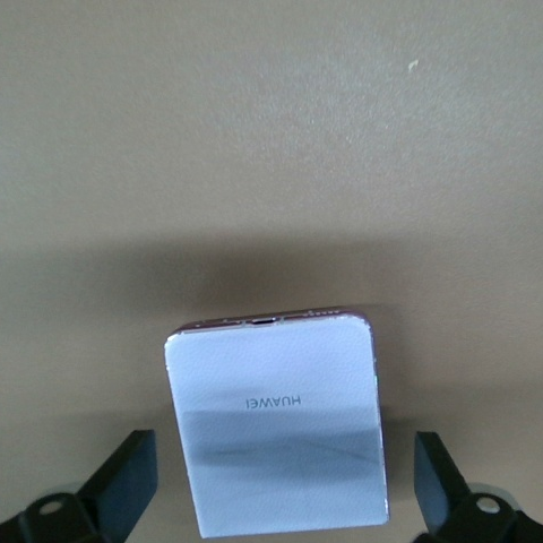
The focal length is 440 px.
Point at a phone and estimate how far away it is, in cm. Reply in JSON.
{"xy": [276, 390], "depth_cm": 14.7}
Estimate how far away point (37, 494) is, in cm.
17.6
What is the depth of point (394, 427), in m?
0.173
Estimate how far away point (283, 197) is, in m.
0.154
